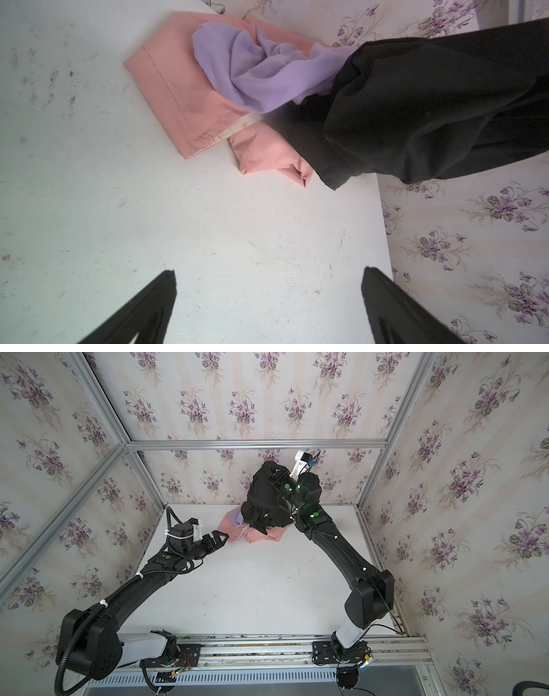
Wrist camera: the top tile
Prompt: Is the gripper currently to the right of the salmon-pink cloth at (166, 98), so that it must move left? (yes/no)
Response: yes

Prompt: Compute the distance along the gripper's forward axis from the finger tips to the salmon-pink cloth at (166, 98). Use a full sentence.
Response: The along-axis distance from the fingertips to the salmon-pink cloth at (166, 98) works out to 20cm.

